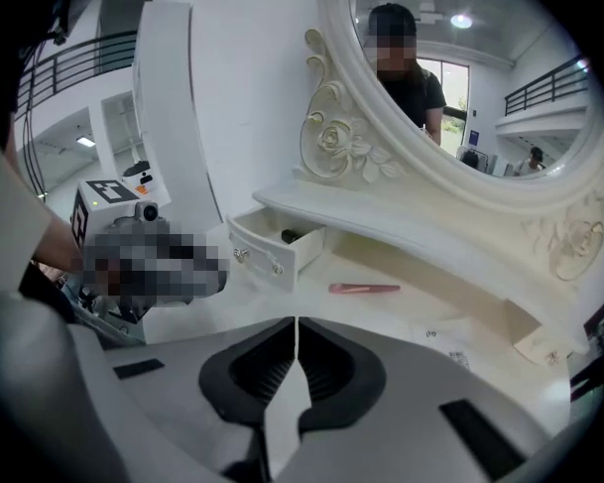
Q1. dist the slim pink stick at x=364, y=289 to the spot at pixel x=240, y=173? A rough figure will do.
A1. 592 millimetres

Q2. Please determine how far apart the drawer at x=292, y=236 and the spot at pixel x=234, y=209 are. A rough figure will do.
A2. 586 millimetres

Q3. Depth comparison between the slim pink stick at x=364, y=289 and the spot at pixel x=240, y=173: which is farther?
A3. The spot at pixel x=240, y=173

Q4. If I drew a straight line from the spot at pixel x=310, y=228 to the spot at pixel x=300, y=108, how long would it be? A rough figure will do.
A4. 292 millimetres

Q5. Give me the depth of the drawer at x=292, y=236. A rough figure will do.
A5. 282 millimetres

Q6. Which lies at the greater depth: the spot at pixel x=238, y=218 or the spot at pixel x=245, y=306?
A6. The spot at pixel x=238, y=218

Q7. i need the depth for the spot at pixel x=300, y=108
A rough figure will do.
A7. 285 millimetres

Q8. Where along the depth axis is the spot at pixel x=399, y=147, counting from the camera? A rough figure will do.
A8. 182 millimetres

